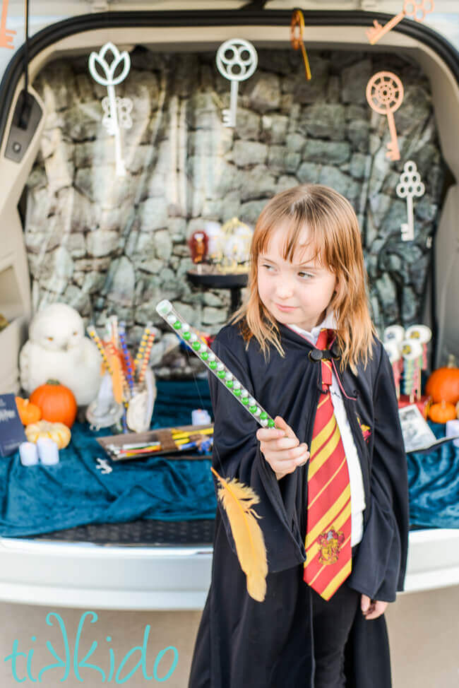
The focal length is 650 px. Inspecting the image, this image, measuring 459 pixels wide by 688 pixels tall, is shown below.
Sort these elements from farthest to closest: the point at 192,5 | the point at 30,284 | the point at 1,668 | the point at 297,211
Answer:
1. the point at 30,284
2. the point at 192,5
3. the point at 1,668
4. the point at 297,211

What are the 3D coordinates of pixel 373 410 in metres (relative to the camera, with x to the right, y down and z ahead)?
(0.29, 0.13, 1.30)

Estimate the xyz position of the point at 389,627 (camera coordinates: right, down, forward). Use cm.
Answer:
(49, 87, 198)

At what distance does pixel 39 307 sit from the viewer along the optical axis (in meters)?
3.10

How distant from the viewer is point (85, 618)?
6.60 feet

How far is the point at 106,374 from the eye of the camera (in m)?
2.72

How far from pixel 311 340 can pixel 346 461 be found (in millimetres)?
244

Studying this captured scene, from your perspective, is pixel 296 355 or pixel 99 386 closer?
pixel 296 355

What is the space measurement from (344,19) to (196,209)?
1.19m

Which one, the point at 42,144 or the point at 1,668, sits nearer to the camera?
the point at 1,668

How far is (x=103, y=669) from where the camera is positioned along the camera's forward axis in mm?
1827

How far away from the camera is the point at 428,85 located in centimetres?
299

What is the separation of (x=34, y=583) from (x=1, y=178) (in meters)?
1.52

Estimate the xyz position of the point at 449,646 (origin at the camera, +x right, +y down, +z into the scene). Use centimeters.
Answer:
(66, 90, 193)

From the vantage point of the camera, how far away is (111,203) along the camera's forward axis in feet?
10.4

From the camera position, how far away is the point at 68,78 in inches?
115

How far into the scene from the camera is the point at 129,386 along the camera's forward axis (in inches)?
105

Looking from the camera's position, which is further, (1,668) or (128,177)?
(128,177)

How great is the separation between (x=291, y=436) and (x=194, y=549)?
3.31 feet

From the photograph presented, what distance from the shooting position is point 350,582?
1259 mm

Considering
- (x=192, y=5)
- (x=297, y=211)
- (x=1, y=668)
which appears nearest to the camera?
(x=297, y=211)

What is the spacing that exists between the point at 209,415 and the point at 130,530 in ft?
2.95

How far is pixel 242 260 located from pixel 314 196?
172 cm
